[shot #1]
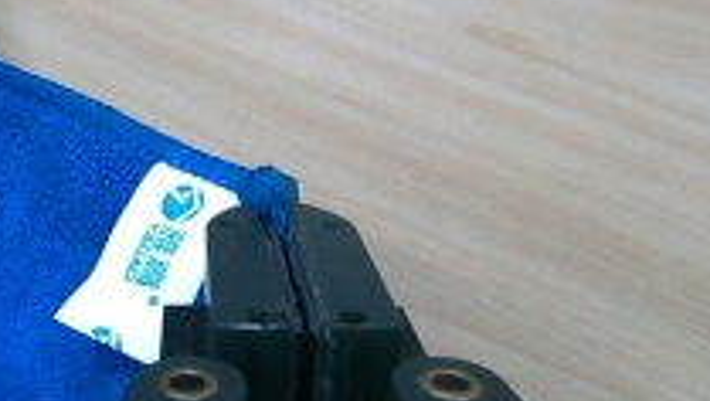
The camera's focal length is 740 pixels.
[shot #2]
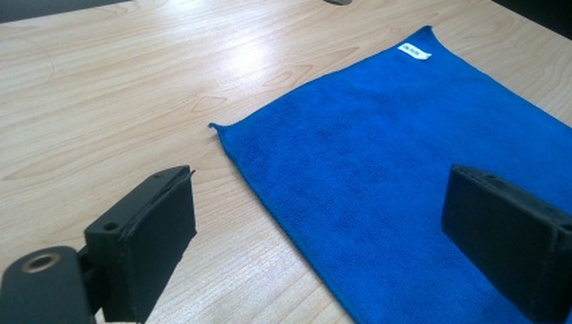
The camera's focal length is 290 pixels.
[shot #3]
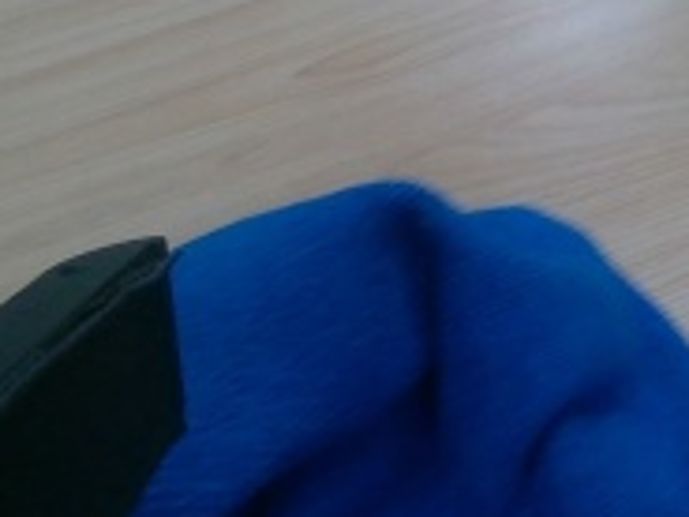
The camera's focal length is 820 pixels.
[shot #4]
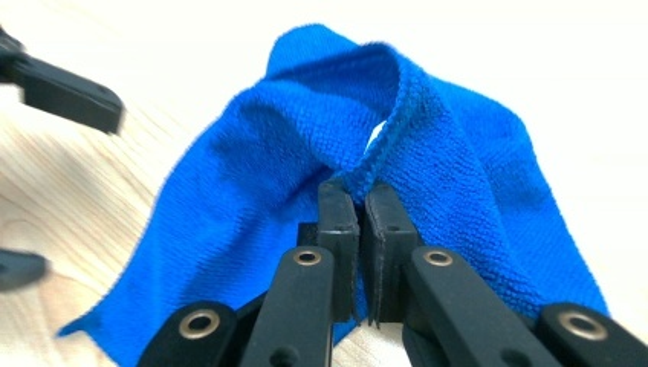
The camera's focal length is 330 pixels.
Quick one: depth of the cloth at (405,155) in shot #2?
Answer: Approximately 23.7 centimetres.
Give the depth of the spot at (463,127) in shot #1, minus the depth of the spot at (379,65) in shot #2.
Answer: -9.2 centimetres.
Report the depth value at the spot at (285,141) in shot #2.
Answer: Approximately 22.9 centimetres.
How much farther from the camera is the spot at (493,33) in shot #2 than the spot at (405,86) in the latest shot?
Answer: 29.9 centimetres.
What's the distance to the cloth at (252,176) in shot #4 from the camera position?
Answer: Approximately 13.7 centimetres.
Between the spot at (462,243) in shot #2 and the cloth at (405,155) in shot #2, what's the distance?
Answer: Approximately 15.6 centimetres.
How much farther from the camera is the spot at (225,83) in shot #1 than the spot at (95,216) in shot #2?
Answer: 5.1 centimetres.
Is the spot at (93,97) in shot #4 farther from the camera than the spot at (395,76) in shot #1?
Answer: No.
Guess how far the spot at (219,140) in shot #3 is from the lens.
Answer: Approximately 26.5 centimetres.
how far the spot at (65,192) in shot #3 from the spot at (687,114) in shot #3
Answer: Approximately 19.5 centimetres.
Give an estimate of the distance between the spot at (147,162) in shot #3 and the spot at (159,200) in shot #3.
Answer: Approximately 1.7 centimetres.
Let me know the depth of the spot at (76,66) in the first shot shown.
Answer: Approximately 23.2 centimetres.
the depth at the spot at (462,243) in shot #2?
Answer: Approximately 9.0 centimetres.
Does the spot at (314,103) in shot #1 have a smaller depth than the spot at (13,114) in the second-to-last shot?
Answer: Yes.
